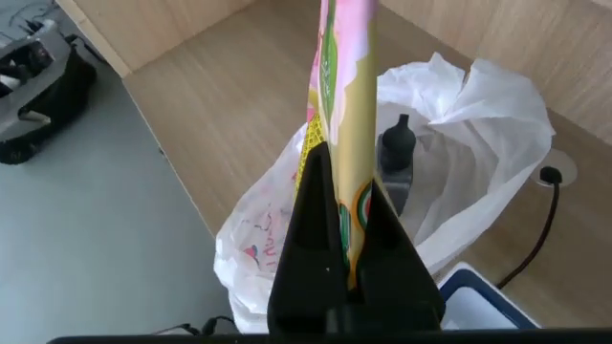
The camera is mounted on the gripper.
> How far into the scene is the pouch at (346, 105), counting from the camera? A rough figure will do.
Approx. 7 centimeters
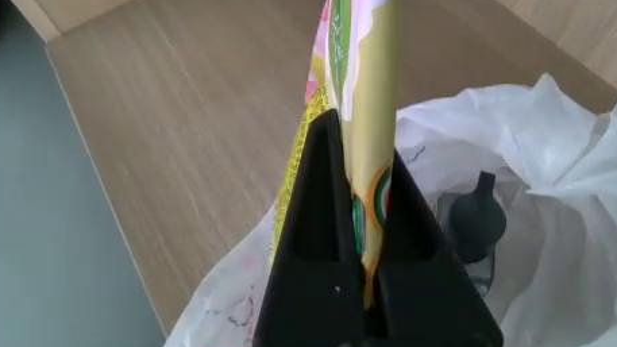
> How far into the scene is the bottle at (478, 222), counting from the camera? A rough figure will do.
Approx. 26 centimeters
